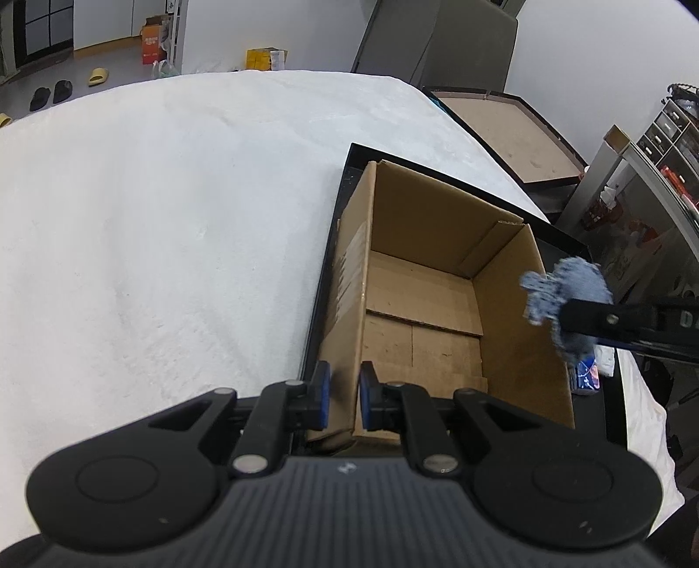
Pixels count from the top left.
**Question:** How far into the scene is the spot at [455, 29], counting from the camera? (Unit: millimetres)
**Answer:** Maybe 616 millimetres.

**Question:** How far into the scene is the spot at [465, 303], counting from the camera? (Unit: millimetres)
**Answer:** It's 297 millimetres away.

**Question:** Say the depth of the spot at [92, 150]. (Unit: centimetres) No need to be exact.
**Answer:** The camera is 30 centimetres from the spot at [92, 150].

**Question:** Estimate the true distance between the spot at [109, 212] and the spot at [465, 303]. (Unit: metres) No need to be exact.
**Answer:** Around 0.37 metres.

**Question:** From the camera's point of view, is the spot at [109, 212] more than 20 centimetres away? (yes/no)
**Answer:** yes

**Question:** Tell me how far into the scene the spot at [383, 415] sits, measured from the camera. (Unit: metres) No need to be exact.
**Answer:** It's 0.10 metres away.

